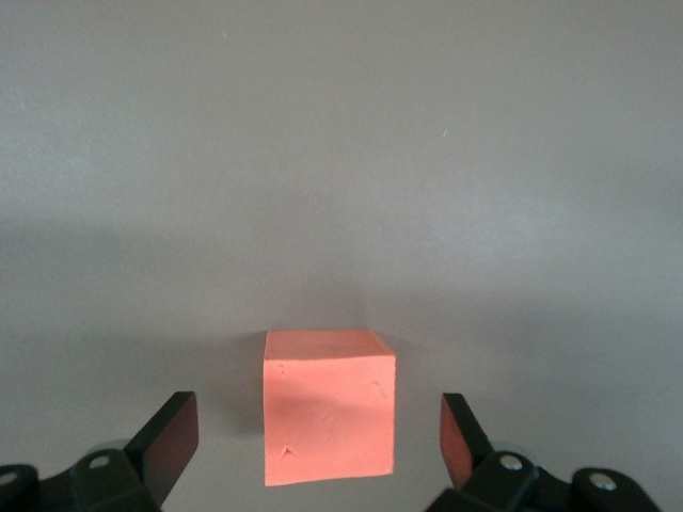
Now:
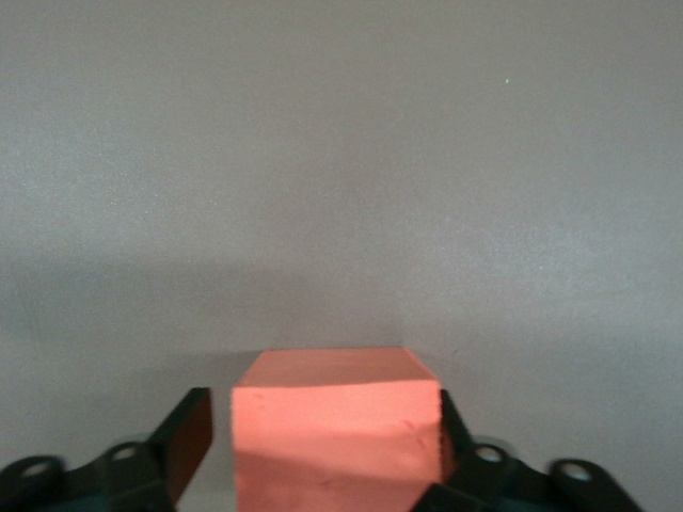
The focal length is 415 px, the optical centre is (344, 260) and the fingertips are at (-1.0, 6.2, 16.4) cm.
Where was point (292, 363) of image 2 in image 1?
[290, 342]
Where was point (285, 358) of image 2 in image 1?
[283, 338]
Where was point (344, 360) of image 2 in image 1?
[329, 339]
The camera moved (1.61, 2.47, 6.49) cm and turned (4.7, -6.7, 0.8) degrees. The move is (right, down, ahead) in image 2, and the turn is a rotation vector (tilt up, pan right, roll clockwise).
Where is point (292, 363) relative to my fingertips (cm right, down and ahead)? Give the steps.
Match in image 1: (290, 342)
Lens distortion: small
Corrected for the turn = (290, 342) rotated by (-4.7, 6.7, -0.8) degrees = (340, 378)
Disparity in x = 340 − 292 = 48 px
Pixels from centre = 340 − 344 = -4 px
Depth = (focal length × move right − pixels from centre × move ahead) / disparity = (415 × 1.61 − (-4) × 6.49) / 48 = (668.15 − (-25.96)) / 48 = 694.11 / 48 = 14.5 cm
Right of the camera = (x − centre x) × depth / focal length = (292 − 344) × 14.5 / 415 = -1.8 cm
Down from the camera = (y − centre y) × depth / focal length = (363 − 260) × 14.5 / 415 = 3.6 cm
From the fingertips = (right, down, depth) − fingertips = (-1.8, 3.6, 14.5) − (-1.0, 6.2, 16.4) = (-0.8, -2.6, -1.9) cm
Between the fingers? no
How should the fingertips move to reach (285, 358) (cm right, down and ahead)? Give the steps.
Match in image 1: (283, 338)
Lens distortion: small
Corrected for the turn = (283, 338) rotated by (-4.7, 6.7, -0.8) degrees = (333, 373)
Disparity in x = 333 − 285 = 48 px
Pixels from centre = 333 − 344 = -11 px
Depth = (focal length × move right − pixels from centre × move ahead) / disparity = (415 × 1.61 − (-11) × 6.49) / 48 = (668.15 − (-71.39)) / 48 = 739.54 / 48 = 15.4 cm
Right of the camera = (x − centre x) × depth / focal length = (285 − 344) × 15.4 / 415 = -2.2 cm
Down from the camera = (y − centre y) × depth / focal length = (358 − 260) × 15.4 / 415 = 3.6 cm
From the fingertips = (right, down, depth) − fingertips = (-2.2, 3.6, 15.4) − (-1.0, 6.2, 16.4) = (-1.2, -2.6, -1.0) cm
Between the fingers? no
